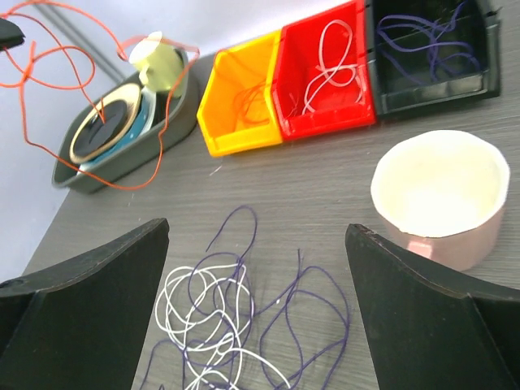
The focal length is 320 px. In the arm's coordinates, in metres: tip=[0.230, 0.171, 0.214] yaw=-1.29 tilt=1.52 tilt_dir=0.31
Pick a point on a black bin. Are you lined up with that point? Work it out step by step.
Black bin: at (412, 89)
Where the gripper would land if lowered straight down: (368, 327)
Error right in the picture ≈ 0.106 m
Error up in the picture ≈ 0.223 m
Picture right, in the arm's axes = (cos(yaw), sin(yaw)) = (cos(-1.29), sin(-1.29)) = (0.277, -0.961)
Picture up, in the arm's axes = (-sin(yaw), cos(yaw)) = (0.961, 0.277)
Move = error right × picture right + error up × picture up = 0.106 × (0.277, -0.961) + 0.223 × (0.961, 0.277) = (0.244, -0.040) m
Target = tip + move = (0.230, 0.171) + (0.244, -0.040) = (0.474, 0.131) m
Distance to move = √(0.244² + (-0.040)²) = 0.247 m
Lined up (within 0.02 m)? 0.247 ≥ 0.02, so no
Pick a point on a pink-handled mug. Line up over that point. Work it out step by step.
Pink-handled mug: at (439, 187)
Where the gripper would land if lowered straight down: (368, 327)
Error right in the picture ≈ 0.092 m
Error up in the picture ≈ 0.081 m
Picture right, in the arm's axes = (cos(yaw), sin(yaw)) = (cos(-1.29), sin(-1.29)) = (0.277, -0.961)
Picture up, in the arm's axes = (-sin(yaw), cos(yaw)) = (0.961, 0.277)
Move = error right × picture right + error up × picture up = 0.092 × (0.277, -0.961) + 0.081 × (0.961, 0.277) = (0.103, -0.066) m
Target = tip + move = (0.230, 0.171) + (0.103, -0.066) = (0.333, 0.105) m
Distance to move = √(0.103² + (-0.066)²) = 0.122 m
Lined up before moving (within 0.02 m)? 0.122 ≥ 0.02, so no
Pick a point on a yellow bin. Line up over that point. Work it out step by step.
Yellow bin: at (237, 118)
Where the gripper would land if lowered straight down: (368, 327)
Error right in the picture ≈ -0.143 m
Error up in the picture ≈ 0.347 m
Picture right, in the arm's axes = (cos(yaw), sin(yaw)) = (cos(-1.29), sin(-1.29)) = (0.277, -0.961)
Picture up, in the arm's axes = (-sin(yaw), cos(yaw)) = (0.961, 0.277)
Move = error right × picture right + error up × picture up = -0.143 × (0.277, -0.961) + 0.347 × (0.961, 0.277) = (0.294, 0.234) m
Target = tip + move = (0.230, 0.171) + (0.294, 0.234) = (0.524, 0.405) m
Distance to move = √(0.294² + 0.234²) = 0.376 m
Lined up before moving (within 0.02 m)? 0.376 ≥ 0.02, so no
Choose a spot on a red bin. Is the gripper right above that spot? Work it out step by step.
Red bin: at (296, 97)
Where the gripper would land if lowered straight down: (368, 327)
Error right in the picture ≈ -0.033 m
Error up in the picture ≈ 0.319 m
Picture right, in the arm's axes = (cos(yaw), sin(yaw)) = (cos(-1.29), sin(-1.29)) = (0.277, -0.961)
Picture up, in the arm's axes = (-sin(yaw), cos(yaw)) = (0.961, 0.277)
Move = error right × picture right + error up × picture up = -0.033 × (0.277, -0.961) + 0.319 × (0.961, 0.277) = (0.297, 0.120) m
Target = tip + move = (0.230, 0.171) + (0.297, 0.120) = (0.527, 0.291) m
Distance to move = √(0.297² + 0.120²) = 0.320 m
Lined up (within 0.02 m)? 0.320 ≥ 0.02, so no
